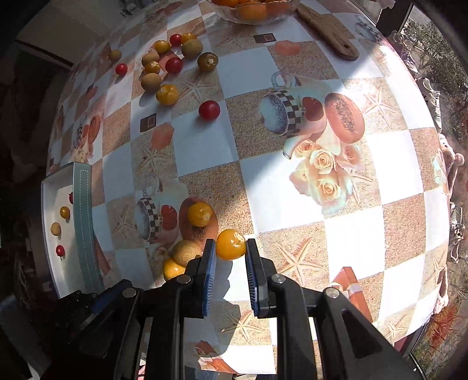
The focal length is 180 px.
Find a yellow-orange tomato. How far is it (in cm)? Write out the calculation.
Position in the image: (230, 242)
Edges: (215, 244), (245, 244)
Apparent span = 245 - 215 = 30 px
Real span ~ 2.0 cm
Depth = focal length * real span / apparent span = 180 * 2.0 / 30 = 12.0 cm
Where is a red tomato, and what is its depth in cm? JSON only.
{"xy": [210, 110], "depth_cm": 14.9}
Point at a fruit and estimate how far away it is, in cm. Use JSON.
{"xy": [207, 61], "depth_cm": 14.7}
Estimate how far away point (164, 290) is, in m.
0.068
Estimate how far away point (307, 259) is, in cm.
14.2
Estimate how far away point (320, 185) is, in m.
0.139
